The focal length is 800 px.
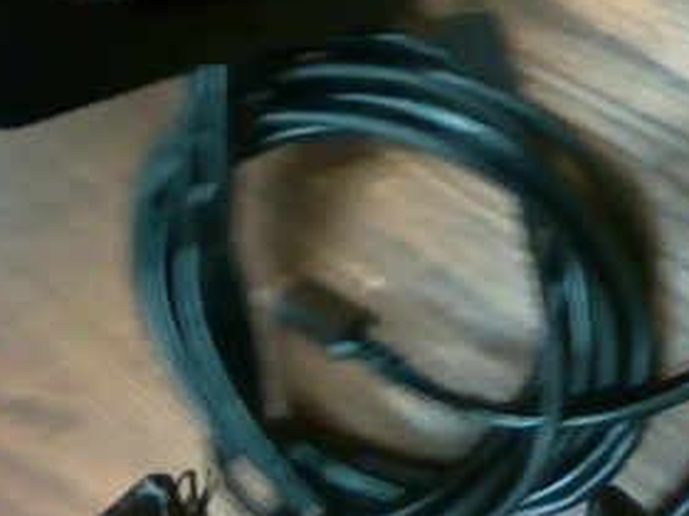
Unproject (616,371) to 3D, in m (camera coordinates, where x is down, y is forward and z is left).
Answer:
(0.022, 0.154, -0.053)

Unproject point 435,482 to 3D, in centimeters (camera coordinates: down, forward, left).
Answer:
(4.9, 17.5, -2.0)

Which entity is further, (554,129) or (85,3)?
(554,129)

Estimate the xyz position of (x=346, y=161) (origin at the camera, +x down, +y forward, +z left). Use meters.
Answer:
(-0.023, 0.189, -0.001)

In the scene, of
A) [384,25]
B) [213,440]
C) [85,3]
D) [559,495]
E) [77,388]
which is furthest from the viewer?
[77,388]

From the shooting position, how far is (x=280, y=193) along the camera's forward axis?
0.649ft

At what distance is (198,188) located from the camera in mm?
162

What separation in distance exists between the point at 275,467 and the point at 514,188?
0.082 meters

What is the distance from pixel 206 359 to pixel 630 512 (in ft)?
0.366

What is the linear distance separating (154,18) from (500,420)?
0.345ft

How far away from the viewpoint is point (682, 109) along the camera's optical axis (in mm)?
154

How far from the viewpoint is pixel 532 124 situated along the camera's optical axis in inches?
6.34

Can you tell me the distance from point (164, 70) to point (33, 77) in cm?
2.0

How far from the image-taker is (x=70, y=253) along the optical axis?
23.1 centimetres

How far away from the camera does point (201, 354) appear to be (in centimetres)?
17.7

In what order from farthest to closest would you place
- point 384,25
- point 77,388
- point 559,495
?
point 77,388, point 559,495, point 384,25

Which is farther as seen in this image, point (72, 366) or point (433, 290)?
point (72, 366)

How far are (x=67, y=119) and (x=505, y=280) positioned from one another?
133 millimetres

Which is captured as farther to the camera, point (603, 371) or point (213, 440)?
point (213, 440)

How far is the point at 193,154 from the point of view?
16.0cm

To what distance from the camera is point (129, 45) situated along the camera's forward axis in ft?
0.334

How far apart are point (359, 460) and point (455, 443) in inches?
0.94

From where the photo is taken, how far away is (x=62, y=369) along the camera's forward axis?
234 millimetres
